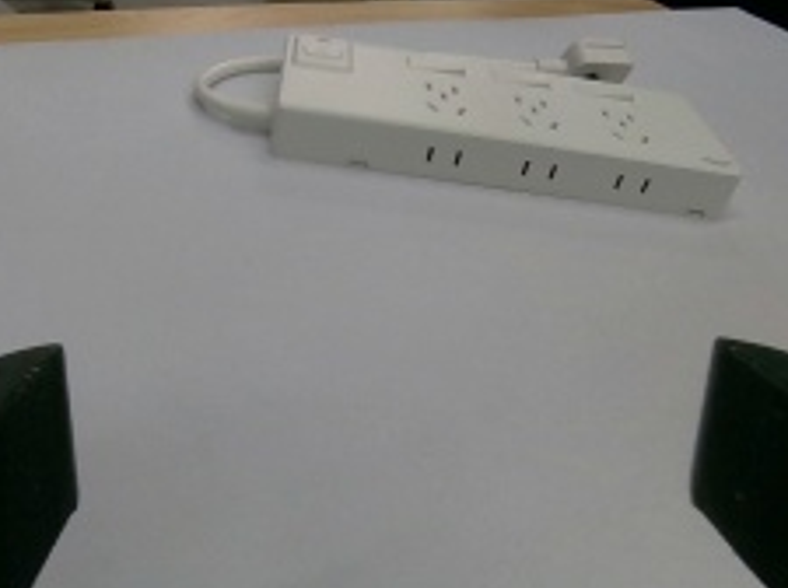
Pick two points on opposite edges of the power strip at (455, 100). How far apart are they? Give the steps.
Actual size ≈ 24.9 cm
Edge pixels: (212, 66), (714, 138)
Size in pixels = sqrt((714 - 212)^2 + (138 - 66)^2) = 507 px
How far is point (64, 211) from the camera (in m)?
0.290
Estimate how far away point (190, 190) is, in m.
0.313
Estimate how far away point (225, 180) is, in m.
0.323
